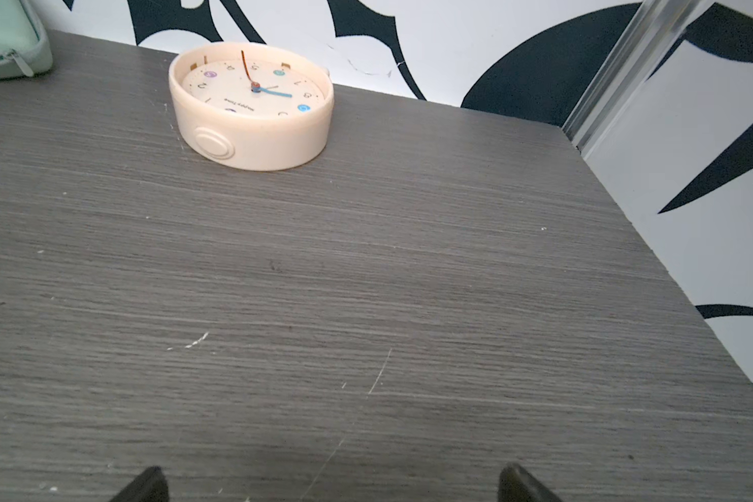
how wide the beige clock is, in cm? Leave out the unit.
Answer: 11.0
